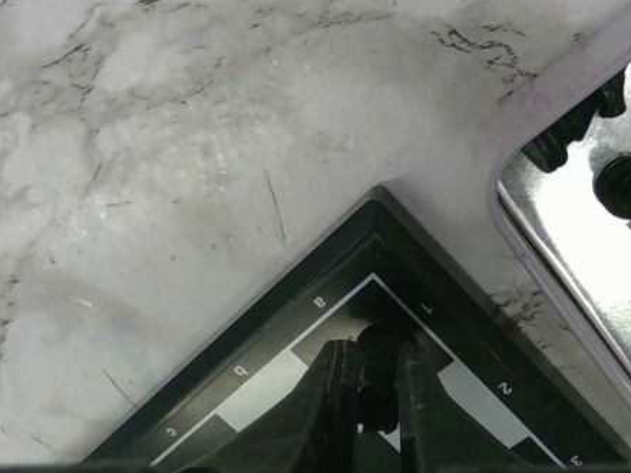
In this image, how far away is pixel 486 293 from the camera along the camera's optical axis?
17.1 centimetres

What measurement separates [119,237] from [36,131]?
0.116ft

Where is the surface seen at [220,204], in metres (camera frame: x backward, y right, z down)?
(-0.180, -0.026, -0.009)

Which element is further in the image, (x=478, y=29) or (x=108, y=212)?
(x=108, y=212)

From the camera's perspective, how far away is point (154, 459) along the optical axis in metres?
0.192

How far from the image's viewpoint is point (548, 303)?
168 mm

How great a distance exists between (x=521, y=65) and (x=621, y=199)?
1.64 inches

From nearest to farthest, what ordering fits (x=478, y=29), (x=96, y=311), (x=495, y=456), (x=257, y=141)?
(x=495, y=456)
(x=478, y=29)
(x=257, y=141)
(x=96, y=311)

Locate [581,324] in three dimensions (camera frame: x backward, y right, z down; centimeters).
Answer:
(-16.8, 7.6, 2.5)

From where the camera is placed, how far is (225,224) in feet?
0.594

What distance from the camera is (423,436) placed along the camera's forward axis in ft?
0.276

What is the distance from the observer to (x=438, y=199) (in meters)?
0.166

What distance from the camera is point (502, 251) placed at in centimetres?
16.7

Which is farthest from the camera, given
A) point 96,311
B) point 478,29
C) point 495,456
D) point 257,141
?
point 96,311

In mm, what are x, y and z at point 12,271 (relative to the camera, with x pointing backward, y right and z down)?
(-201, -90, 11)

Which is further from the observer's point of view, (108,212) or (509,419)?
(108,212)

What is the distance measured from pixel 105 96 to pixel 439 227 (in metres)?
0.096

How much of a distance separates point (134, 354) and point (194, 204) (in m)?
0.055

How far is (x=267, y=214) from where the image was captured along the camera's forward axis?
0.583 feet

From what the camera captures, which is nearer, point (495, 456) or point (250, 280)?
point (495, 456)

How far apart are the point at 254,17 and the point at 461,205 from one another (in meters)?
0.071

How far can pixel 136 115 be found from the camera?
0.177m

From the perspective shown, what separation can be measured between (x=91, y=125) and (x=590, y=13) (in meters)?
0.133
